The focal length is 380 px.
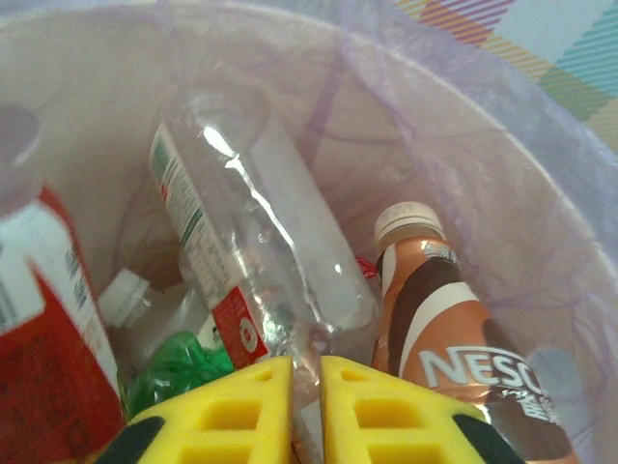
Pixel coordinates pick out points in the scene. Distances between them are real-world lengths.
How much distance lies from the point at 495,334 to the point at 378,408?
69 millimetres

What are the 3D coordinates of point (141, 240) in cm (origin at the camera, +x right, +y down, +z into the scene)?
(-11.1, 0.5, 25.8)

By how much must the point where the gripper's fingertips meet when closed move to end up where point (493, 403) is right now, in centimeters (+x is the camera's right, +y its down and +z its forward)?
(5.1, 1.1, 0.9)

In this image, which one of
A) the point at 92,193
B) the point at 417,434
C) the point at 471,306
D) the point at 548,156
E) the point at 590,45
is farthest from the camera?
the point at 590,45

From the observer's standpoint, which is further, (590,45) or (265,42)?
(590,45)

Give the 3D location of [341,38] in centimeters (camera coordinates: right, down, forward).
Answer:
(1.6, -8.4, 16.3)

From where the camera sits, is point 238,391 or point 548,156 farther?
point 548,156

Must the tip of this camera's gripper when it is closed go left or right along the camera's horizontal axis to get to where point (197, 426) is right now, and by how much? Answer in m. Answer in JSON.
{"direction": "left", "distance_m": 0.019}

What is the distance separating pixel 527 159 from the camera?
6.13 inches

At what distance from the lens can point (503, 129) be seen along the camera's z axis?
0.159 m

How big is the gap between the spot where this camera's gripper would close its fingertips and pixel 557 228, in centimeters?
12.4

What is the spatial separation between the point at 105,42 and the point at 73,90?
3.2 centimetres

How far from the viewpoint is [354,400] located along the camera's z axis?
6.8 centimetres

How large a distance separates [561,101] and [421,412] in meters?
0.575

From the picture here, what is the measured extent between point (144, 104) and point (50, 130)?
0.166 ft

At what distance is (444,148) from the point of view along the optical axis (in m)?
0.179

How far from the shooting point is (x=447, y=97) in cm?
16.4

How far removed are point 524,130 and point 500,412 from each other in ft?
0.371

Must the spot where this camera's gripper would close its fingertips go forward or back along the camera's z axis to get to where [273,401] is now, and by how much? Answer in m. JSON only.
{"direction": "back", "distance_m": 0.025}

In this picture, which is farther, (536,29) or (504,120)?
(536,29)

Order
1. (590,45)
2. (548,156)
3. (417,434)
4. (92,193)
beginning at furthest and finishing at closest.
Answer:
(590,45) > (92,193) > (548,156) > (417,434)

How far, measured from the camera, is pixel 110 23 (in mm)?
146

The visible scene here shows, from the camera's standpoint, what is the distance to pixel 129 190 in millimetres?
229

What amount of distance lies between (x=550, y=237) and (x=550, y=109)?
0.052 meters

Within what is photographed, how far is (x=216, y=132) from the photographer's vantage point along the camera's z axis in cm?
16.4

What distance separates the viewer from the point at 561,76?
474 millimetres

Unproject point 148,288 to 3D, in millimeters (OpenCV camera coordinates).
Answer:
(-92, 33, 223)
